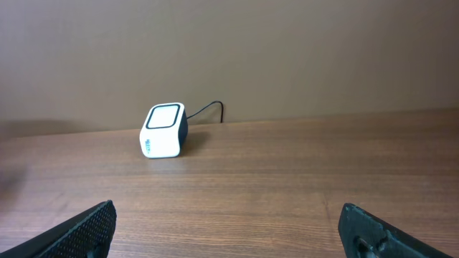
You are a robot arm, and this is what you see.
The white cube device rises 9 cm from the table.
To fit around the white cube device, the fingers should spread 10 cm.
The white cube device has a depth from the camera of 50 cm.
